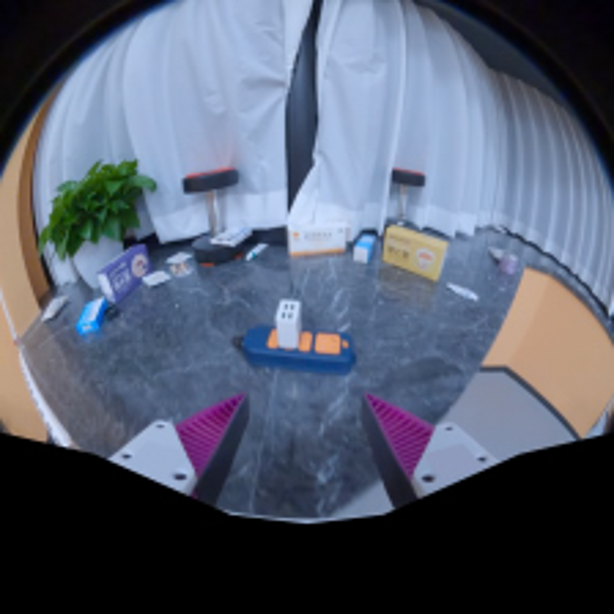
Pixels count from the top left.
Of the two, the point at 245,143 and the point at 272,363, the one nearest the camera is the point at 272,363.
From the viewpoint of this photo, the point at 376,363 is 0.36 m away.
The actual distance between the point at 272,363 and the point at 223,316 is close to 0.17 m.
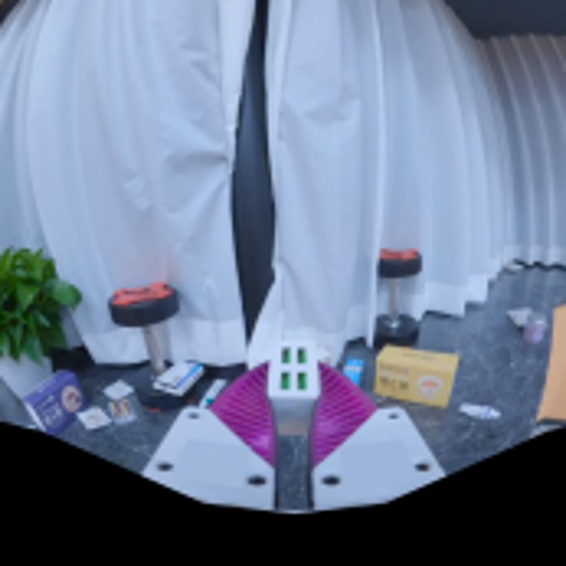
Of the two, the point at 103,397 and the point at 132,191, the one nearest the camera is the point at 132,191.
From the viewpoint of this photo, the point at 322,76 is 0.48 m away.
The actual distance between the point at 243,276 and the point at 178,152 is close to 0.30 m.
